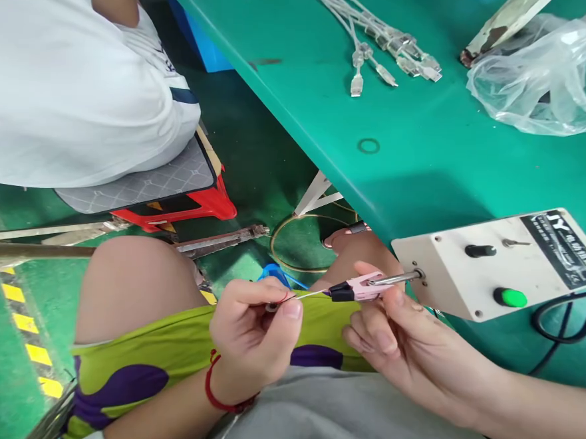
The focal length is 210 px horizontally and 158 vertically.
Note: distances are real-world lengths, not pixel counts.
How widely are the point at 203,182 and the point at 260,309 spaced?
45.3 centimetres

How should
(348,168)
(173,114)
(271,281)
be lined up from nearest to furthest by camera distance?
(271,281), (348,168), (173,114)

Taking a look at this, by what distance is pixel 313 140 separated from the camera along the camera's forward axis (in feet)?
0.856

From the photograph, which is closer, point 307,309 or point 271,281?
point 271,281

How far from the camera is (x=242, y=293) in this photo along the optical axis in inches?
5.97

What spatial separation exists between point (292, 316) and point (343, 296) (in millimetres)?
48

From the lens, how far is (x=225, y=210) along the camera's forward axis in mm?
936

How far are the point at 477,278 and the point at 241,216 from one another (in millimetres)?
1012

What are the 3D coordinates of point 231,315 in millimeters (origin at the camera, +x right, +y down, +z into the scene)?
(-44, 92, 152)

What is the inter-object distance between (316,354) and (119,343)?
0.275m

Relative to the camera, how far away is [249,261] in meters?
0.973

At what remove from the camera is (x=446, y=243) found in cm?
16.8

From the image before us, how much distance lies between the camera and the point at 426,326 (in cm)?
16.3

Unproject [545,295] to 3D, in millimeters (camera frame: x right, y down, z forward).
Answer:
(209, 84, 165)

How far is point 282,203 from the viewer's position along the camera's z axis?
107.4cm

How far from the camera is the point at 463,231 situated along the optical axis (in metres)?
0.174

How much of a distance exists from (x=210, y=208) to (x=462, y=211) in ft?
2.698

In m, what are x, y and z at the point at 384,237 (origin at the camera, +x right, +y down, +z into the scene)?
(0.104, 0.027, 0.233)

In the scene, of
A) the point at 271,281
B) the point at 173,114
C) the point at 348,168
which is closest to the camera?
the point at 271,281

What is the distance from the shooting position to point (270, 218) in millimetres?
1042

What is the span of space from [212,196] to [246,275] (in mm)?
486

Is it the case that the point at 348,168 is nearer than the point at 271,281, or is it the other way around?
the point at 271,281
